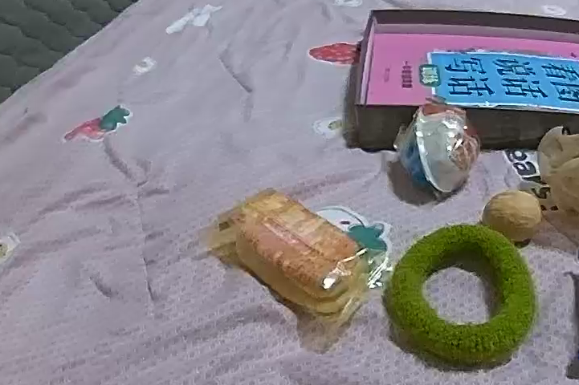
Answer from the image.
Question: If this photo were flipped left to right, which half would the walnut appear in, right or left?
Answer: Left

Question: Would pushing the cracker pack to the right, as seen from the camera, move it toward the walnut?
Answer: Yes

